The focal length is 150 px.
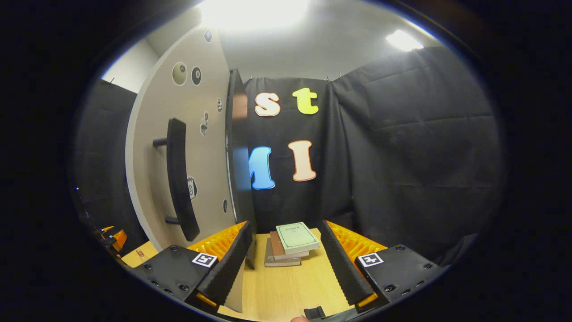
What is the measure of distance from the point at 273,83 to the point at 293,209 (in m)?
0.984

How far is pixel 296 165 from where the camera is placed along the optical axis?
2.793 ft

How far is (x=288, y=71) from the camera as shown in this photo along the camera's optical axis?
0.913 m

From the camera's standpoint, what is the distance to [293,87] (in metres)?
0.895

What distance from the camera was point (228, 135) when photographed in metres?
0.356

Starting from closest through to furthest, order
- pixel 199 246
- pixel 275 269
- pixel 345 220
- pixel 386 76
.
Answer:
1. pixel 199 246
2. pixel 275 269
3. pixel 386 76
4. pixel 345 220

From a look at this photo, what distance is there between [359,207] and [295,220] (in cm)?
41.1

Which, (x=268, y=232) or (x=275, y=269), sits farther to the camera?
(x=268, y=232)

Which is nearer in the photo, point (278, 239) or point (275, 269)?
point (275, 269)

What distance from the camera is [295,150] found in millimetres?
856

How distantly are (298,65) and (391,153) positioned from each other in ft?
3.352

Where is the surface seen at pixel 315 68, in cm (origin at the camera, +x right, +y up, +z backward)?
(24.0, 91.9, -92.9)

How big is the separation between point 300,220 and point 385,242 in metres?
0.562

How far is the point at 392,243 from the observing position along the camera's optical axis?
19.74 inches

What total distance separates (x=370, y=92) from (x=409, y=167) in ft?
1.720

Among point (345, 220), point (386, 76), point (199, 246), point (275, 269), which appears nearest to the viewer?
point (199, 246)

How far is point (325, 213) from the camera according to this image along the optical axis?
0.871 m

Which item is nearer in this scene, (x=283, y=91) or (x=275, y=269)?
(x=275, y=269)

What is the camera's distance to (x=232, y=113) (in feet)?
1.170

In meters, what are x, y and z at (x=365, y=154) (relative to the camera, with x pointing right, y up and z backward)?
(0.450, 0.067, -0.728)

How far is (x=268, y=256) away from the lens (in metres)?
0.474

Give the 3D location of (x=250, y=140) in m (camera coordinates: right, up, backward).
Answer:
(-0.216, 0.158, -0.806)

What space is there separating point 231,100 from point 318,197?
77.4 centimetres
